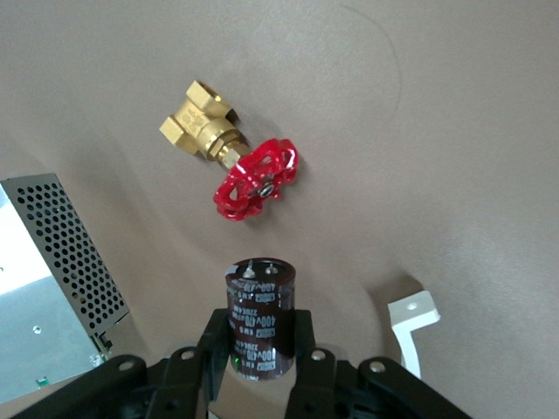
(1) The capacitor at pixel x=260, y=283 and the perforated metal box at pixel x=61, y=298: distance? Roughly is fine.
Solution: 14 centimetres
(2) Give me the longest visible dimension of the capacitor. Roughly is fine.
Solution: 5 centimetres
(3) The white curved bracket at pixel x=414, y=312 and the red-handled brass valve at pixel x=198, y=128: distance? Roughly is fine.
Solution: 15 centimetres
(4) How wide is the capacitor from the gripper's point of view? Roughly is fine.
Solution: 3 centimetres
